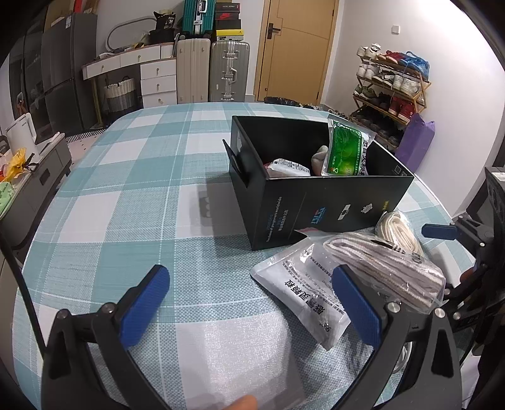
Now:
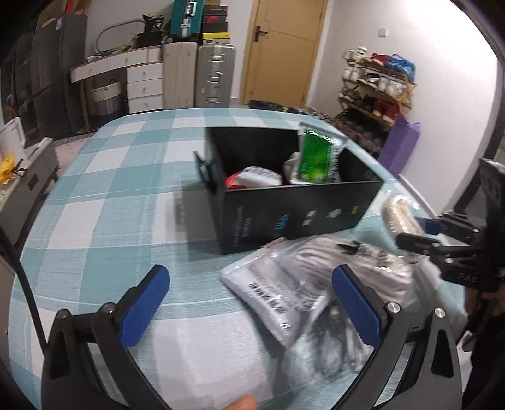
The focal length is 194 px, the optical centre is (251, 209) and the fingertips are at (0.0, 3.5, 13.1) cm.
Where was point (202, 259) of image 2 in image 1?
[232, 255]
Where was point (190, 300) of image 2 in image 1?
[219, 300]
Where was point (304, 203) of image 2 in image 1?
[341, 196]
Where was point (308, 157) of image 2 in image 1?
[339, 151]
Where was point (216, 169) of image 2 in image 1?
[249, 158]
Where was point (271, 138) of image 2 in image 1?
[300, 130]
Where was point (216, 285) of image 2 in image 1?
[248, 284]
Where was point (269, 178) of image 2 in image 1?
[299, 171]
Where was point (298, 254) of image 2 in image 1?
[335, 249]
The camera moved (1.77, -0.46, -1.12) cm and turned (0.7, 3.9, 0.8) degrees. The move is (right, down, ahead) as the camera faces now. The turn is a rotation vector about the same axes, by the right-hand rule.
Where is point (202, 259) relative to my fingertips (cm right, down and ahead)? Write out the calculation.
Match in image 1: (232, 255)
Lens distortion: too large to triangulate
Depth: about 16.5 cm
Right of the camera: about -4.3 cm
Down from the camera: about 4.5 cm
Offset = (right, down, depth) - fingertips = (-4.3, 4.5, 16.5) - (0.0, 3.5, 13.1) = (-4.3, 1.0, 3.4) cm
Between the fingers? no
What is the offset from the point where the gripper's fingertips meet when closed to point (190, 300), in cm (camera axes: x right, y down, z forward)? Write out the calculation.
Match in image 1: (219, 300)
Lens distortion: too large to triangulate
Depth: about 13.6 cm
Right of the camera: about -4.9 cm
Down from the camera: about 7.1 cm
Offset = (right, down, depth) - fingertips = (-4.9, 7.1, 13.6) - (0.0, 3.5, 13.1) = (-4.9, 3.6, 0.5) cm
Between the fingers? no
